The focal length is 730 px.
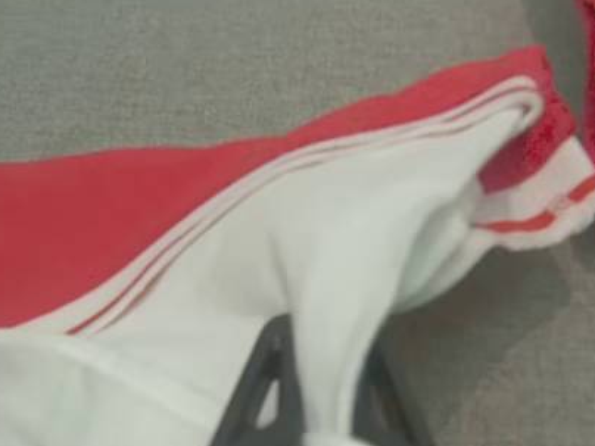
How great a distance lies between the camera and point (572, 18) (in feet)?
0.79

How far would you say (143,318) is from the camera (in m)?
0.15

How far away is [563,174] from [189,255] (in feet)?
0.27

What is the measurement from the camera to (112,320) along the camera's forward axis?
6.22 inches

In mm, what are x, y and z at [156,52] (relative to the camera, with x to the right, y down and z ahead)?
(-47, -57, 250)

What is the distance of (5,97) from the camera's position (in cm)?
24.1

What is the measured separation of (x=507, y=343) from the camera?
0.543ft

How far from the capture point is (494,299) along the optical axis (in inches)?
6.80

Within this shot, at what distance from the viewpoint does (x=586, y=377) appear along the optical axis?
15.9 centimetres

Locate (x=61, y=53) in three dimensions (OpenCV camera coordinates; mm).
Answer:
(-80, -57, 255)

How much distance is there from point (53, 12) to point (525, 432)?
0.723 feet

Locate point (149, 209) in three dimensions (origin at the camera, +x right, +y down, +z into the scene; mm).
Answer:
(-38, -3, 189)

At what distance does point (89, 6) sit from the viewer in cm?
27.4

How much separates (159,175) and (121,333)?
0.06m

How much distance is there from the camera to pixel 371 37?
0.24m
